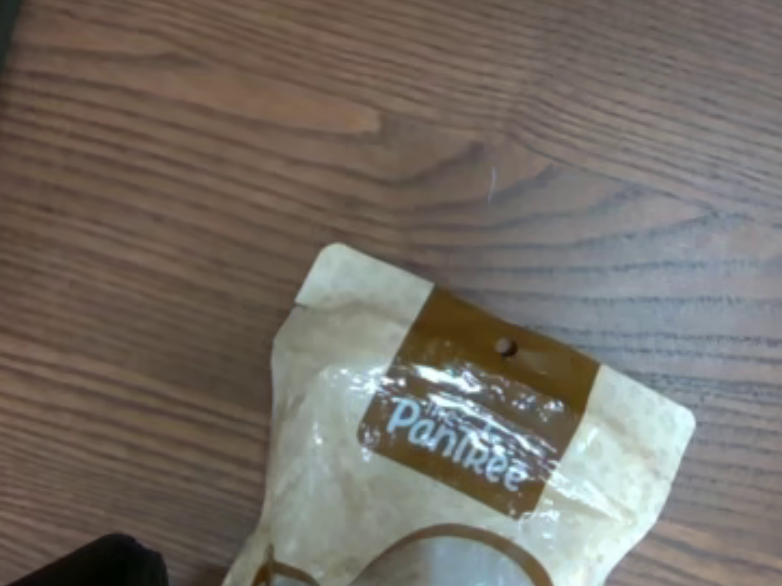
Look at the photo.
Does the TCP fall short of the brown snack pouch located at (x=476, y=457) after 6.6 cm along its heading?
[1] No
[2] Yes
2
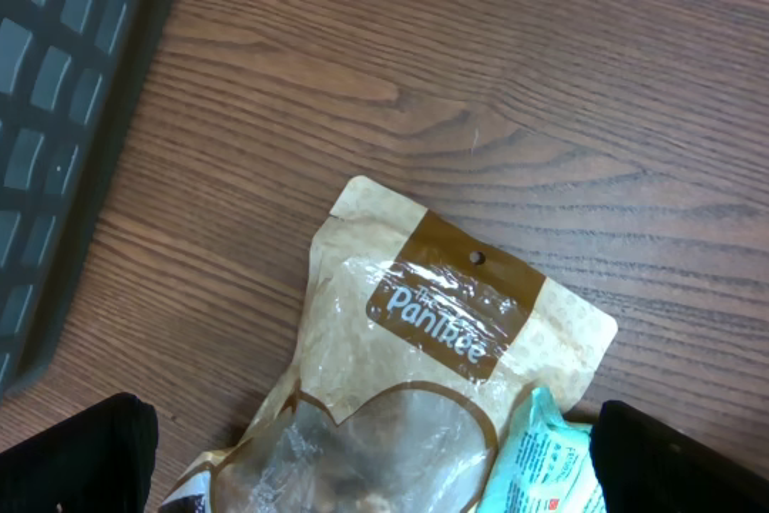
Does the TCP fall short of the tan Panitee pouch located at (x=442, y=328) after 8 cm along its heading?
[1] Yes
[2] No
1
